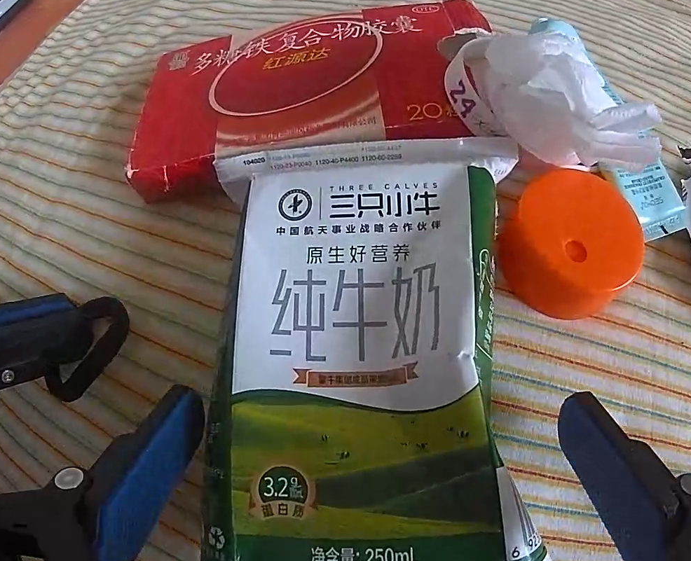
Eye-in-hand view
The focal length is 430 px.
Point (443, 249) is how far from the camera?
4 inches
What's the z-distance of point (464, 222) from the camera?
4 inches
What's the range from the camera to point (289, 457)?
4 inches
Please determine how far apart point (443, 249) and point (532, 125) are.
2 inches
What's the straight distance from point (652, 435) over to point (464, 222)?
4 inches
